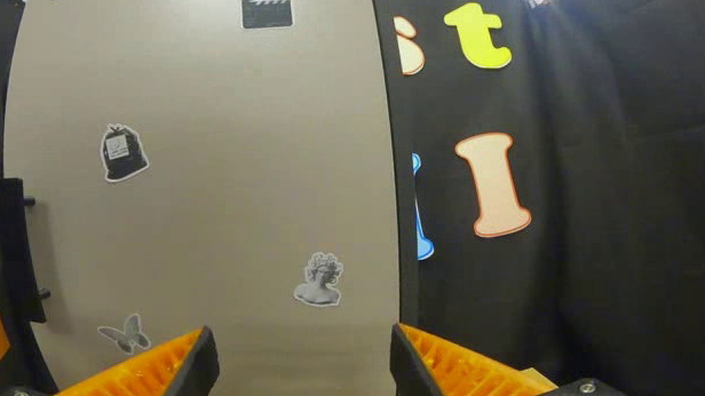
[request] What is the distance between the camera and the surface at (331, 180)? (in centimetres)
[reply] ~28.9 centimetres.
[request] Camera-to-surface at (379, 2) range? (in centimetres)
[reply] ~28.5 centimetres.
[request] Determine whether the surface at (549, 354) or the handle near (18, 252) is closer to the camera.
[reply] The handle near (18, 252).
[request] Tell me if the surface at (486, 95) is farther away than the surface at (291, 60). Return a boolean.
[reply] True
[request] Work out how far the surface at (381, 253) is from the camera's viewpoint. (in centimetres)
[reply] ~29.7 centimetres.
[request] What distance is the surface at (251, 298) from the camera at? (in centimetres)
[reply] ~28.6 centimetres.
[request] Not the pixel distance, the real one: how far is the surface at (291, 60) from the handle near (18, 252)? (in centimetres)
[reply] ~31.8 centimetres.
